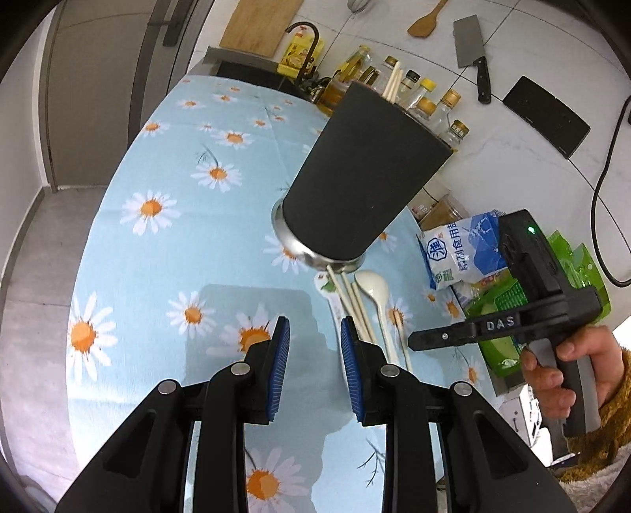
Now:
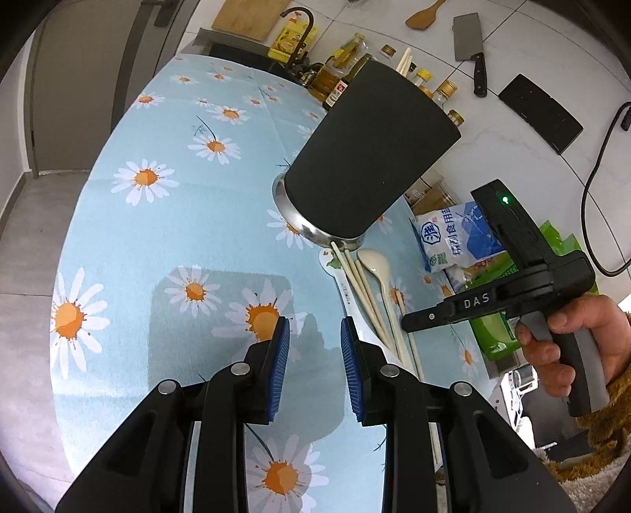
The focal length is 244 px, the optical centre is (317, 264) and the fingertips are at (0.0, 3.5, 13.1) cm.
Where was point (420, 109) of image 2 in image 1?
[404, 131]
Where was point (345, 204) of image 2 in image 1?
[338, 229]
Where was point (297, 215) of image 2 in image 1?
[293, 239]
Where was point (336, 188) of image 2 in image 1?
[329, 213]
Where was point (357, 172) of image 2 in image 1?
[347, 198]
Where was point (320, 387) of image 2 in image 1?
[316, 396]
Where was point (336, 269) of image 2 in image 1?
[330, 292]
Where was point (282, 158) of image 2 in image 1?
[283, 181]
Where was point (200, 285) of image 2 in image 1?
[198, 309]
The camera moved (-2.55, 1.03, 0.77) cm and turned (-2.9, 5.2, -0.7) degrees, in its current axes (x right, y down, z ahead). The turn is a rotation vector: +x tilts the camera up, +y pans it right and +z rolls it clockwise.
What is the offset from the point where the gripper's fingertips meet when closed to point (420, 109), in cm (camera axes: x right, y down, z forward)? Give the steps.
Same point in image 1: (404, 131)
Lens distortion: too large to triangulate
Depth ≈ 13.6 cm
Right of the camera ≈ 7.3 cm
Down from the camera ≈ -11.0 cm
Offset = (right, down, depth) - fingertips = (7.3, -11.0, 13.6) - (0.0, 3.5, 13.1) = (7.3, -14.5, 0.5) cm
Would the fingertips close on that exact spot? no
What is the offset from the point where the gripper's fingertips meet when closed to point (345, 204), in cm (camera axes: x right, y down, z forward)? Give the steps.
Same point in image 1: (338, 229)
Lens distortion: small
With the camera's turn undone = (338, 229) rotated by (2.9, -5.2, 0.7) degrees = (316, 217)
Parallax in x = 316 - 345 = -29 px
Pixels from centre = 316 - 317 = -1 px
Depth = (focal length · move right - pixels from centre · move ahead) / parallax = (244 · (-2.55) - (-1) · 0.77) / (-29) = (-622.2 - (-0.77)) / (-29) = -621.43 / (-29) = 21.4 cm
Right of the camera = (x - centre x) · depth / focal length = (345 - 317) · 21.4 / 244 = 2.5 cm
Down from the camera = (y - centre y) · depth / focal length = (204 - 264) · 21.4 / 244 = -5.3 cm
Offset = (right, down, depth) - fingertips = (2.5, -5.3, 21.4) - (0.0, 3.5, 13.1) = (2.5, -8.8, 8.3) cm
Would the fingertips close on that exact spot? no
